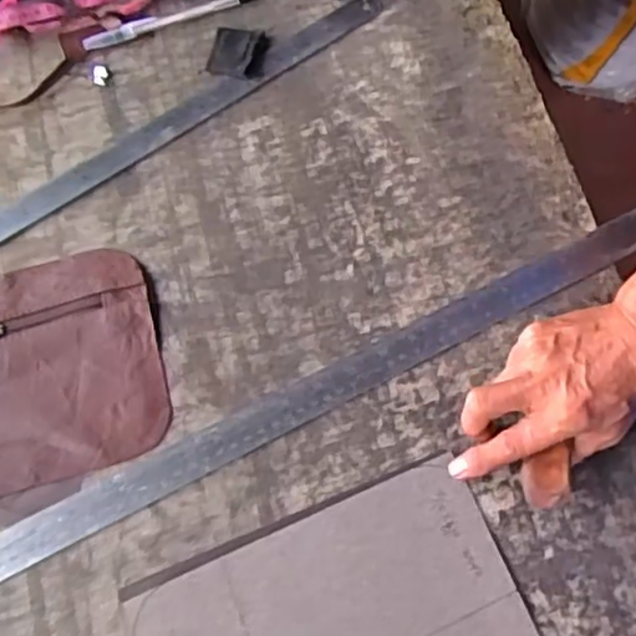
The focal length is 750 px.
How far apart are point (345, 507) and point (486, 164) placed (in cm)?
27.9

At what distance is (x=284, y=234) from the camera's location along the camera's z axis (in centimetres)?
56.6

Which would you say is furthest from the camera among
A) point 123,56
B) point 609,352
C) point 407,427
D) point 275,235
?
point 123,56

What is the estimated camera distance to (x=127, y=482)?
20.22 inches

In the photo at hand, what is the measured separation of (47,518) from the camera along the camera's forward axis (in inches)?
20.12

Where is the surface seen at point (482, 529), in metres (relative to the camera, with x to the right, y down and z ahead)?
(0.107, 0.137, 0.482)

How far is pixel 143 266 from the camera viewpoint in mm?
567

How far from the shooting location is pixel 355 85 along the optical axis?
60.6 centimetres

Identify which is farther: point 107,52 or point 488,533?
point 107,52

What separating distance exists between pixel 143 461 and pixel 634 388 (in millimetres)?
322

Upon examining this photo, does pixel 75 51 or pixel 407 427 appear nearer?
pixel 407 427

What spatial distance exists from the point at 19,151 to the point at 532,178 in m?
0.404

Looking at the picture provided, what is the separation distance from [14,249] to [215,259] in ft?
0.494

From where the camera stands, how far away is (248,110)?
23.96 inches

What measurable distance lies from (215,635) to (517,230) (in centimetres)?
34.4

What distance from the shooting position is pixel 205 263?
56.5 centimetres

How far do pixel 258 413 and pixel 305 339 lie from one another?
0.202 feet

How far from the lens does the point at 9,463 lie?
0.526 m

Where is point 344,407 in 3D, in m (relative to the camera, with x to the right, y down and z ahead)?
(0.019, 0.061, 0.517)

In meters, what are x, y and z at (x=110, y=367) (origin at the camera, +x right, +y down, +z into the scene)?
(-0.144, 0.034, 0.542)

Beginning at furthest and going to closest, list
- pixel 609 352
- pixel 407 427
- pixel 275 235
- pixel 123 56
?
1. pixel 123 56
2. pixel 275 235
3. pixel 407 427
4. pixel 609 352

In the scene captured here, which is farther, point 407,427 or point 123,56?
point 123,56

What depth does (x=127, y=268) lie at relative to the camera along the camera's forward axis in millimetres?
564
